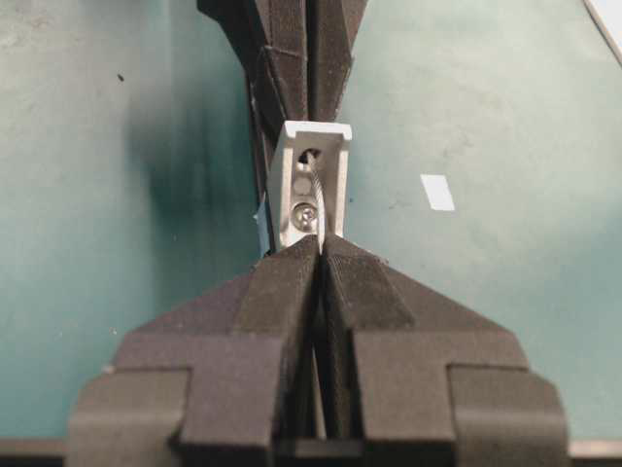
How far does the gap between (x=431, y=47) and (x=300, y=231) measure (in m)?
0.174

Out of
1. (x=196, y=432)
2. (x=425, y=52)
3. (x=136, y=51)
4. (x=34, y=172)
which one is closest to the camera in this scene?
(x=196, y=432)

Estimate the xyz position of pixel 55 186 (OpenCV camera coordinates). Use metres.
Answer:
(-0.085, -0.015, 0.215)

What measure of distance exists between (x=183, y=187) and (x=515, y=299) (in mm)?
130

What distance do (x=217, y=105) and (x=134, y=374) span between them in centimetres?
18.0

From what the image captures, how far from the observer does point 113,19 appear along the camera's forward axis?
10.58 inches

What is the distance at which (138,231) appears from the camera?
0.697 ft

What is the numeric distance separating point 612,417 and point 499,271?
63 mm

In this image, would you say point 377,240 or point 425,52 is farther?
point 425,52

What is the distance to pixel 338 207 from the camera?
0.174 metres

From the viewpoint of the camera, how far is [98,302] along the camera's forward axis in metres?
0.195

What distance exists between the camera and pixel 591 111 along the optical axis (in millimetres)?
306

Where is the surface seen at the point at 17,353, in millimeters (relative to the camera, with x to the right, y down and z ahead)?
(-83, 36, 180)

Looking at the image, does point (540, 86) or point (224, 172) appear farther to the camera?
point (540, 86)

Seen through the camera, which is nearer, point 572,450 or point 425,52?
point 572,450

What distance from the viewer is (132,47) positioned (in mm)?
262

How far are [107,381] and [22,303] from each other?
0.379 feet

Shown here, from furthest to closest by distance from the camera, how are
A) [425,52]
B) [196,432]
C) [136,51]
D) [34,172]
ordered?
[425,52] > [136,51] > [34,172] > [196,432]

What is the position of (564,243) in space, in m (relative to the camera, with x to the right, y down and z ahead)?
(0.108, 0.006, 0.252)

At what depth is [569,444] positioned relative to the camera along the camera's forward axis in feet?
0.273

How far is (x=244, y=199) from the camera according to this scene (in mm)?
230

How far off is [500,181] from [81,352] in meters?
0.181

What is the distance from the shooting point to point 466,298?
11.2 centimetres
